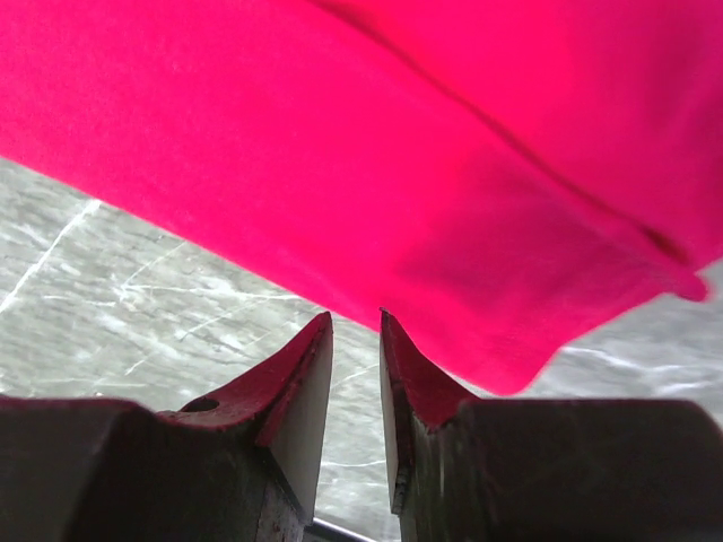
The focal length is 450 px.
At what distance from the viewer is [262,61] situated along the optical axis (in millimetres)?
129

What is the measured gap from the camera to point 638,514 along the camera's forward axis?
0.095 feet

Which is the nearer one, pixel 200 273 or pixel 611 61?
pixel 611 61

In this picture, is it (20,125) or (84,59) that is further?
(20,125)

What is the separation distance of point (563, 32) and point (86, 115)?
0.153m

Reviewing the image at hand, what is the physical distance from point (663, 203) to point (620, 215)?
0.012 meters

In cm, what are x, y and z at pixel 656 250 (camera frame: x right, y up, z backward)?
(9.4, 0.6, -14.5)

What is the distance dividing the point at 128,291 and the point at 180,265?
0.141 ft

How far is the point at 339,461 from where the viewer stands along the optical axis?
0.311 meters

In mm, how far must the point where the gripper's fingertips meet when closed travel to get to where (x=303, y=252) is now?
42

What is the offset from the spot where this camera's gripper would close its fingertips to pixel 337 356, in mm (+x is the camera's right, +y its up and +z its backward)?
(-12, -26, -77)

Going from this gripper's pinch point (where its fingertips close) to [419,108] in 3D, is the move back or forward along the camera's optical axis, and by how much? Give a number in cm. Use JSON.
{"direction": "back", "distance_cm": 1.9}

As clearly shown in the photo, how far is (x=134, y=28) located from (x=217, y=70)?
0.084 ft

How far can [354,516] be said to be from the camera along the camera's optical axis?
0.383 m

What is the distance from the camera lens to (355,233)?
166 mm

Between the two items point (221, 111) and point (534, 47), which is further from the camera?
point (221, 111)

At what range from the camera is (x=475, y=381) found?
0.648 ft

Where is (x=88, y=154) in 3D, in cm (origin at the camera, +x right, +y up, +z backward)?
(-10.4, 4.2, -16.3)

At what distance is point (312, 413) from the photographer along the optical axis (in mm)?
117

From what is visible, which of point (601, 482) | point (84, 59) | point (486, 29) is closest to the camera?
point (601, 482)

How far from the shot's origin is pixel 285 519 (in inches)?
3.31

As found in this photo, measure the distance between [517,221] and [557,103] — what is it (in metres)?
0.041

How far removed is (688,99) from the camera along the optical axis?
11.7 cm

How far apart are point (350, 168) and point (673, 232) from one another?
0.107m

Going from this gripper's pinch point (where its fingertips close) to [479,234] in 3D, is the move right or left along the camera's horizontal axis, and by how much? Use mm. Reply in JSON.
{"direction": "right", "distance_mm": 44}

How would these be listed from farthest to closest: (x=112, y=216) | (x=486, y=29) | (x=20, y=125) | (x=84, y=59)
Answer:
(x=112, y=216), (x=20, y=125), (x=84, y=59), (x=486, y=29)

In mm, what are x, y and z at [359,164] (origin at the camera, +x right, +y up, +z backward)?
(-4, 35, -147)
